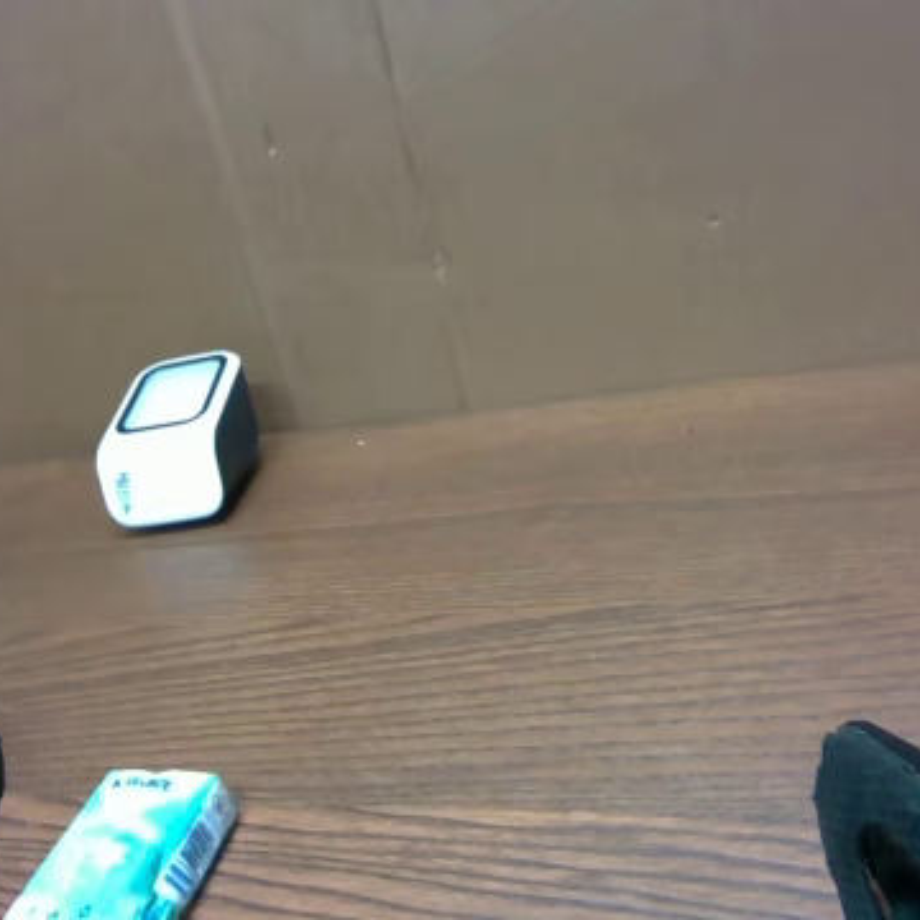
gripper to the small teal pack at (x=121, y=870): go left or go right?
Pretty sure it's left.
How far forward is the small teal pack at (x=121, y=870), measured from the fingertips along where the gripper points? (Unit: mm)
Close to 131 mm.
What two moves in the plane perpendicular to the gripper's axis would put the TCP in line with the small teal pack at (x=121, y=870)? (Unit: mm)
The gripper should go 108 mm left and 182 mm down.
